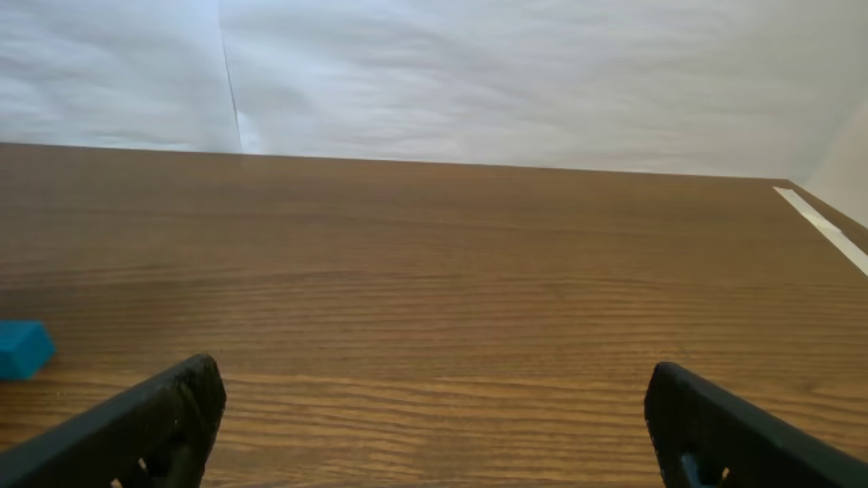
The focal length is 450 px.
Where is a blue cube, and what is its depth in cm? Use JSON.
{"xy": [22, 349], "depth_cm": 28.3}
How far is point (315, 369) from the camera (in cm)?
31.0
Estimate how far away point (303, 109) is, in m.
0.578
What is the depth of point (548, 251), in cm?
45.3
